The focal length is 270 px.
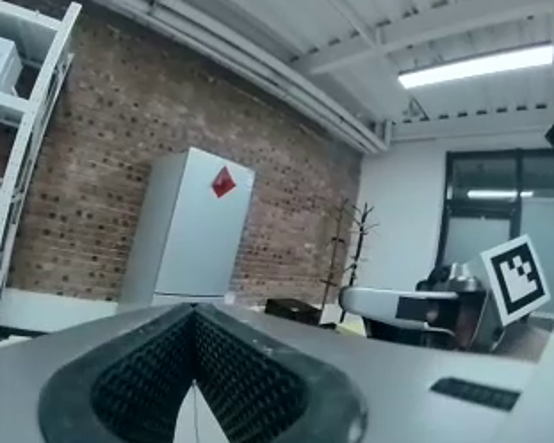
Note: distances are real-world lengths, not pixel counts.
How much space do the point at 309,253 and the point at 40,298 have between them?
2.797 m

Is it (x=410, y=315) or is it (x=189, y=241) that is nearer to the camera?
(x=410, y=315)

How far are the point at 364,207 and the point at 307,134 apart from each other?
4.203 ft

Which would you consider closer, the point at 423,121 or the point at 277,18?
the point at 277,18

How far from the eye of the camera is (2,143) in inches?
40.36

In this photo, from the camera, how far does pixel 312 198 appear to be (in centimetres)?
330.0

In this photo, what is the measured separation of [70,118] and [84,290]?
124.5cm

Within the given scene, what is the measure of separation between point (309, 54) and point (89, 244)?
2607mm

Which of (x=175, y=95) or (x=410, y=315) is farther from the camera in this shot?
(x=175, y=95)

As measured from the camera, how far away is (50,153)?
4.159 ft

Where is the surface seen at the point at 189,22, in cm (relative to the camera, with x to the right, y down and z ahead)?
(-55.6, -146.7, 156.9)

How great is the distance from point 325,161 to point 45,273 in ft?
10.380

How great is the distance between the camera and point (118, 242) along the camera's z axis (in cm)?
171.6

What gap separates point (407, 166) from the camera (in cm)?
373.6

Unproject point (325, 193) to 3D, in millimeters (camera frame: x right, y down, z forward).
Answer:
(605, -348, 3482)

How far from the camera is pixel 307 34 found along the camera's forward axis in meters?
2.139

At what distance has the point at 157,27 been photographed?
1648 mm

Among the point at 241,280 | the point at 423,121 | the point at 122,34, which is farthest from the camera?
the point at 423,121

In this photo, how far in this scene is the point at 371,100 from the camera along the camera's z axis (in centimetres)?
319.9

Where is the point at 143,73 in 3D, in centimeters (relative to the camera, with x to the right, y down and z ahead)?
(-95.3, -111.6, 163.9)

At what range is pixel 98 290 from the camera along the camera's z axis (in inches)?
65.08

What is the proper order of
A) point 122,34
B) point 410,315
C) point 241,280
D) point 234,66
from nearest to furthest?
1. point 410,315
2. point 122,34
3. point 234,66
4. point 241,280

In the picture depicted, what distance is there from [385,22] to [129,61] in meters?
2.063
